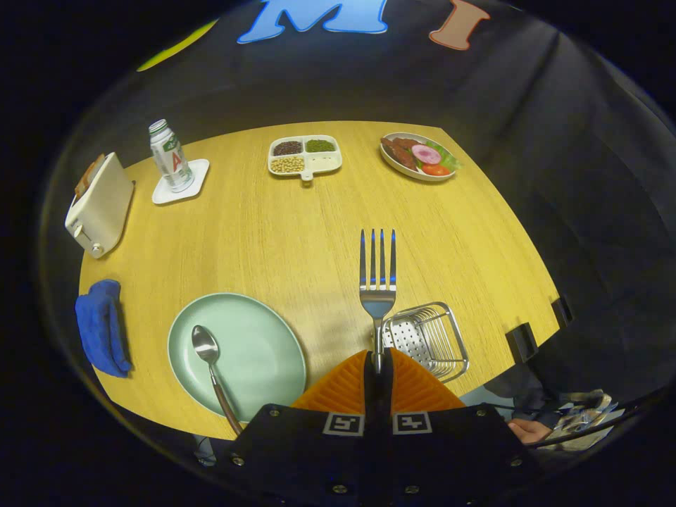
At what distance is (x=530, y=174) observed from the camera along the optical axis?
497mm

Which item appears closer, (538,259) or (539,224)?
(538,259)

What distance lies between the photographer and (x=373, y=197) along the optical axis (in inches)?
17.53

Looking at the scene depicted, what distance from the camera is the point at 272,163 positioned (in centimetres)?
43.8

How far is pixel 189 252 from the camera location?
322 mm

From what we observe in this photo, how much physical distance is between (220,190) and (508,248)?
649 mm

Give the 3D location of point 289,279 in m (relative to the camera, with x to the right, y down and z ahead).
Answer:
(-0.073, 0.043, 0.331)

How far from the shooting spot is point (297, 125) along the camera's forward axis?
22.32 inches

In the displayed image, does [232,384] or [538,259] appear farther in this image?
[538,259]

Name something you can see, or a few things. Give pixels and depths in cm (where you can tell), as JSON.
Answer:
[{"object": "white toaster", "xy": [100, 204]}, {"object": "spoon", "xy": [210, 356], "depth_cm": 24.2}, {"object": "bottle", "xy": [168, 154]}, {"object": "wooden table", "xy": [291, 225], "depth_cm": 38.1}, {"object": "steel fork", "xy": [377, 301], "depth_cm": 13.7}, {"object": "wire cutlery holder", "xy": [427, 339]}]

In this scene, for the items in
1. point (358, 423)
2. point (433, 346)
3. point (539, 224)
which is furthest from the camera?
point (539, 224)

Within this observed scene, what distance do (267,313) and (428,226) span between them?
1.129ft

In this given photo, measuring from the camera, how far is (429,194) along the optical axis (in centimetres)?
47.4

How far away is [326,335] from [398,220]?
276 mm

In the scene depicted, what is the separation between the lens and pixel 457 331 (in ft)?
0.677

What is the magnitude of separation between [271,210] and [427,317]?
0.330 meters

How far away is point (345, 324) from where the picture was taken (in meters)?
0.307

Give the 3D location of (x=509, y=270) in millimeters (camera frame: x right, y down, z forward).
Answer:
(365, 41, 386)
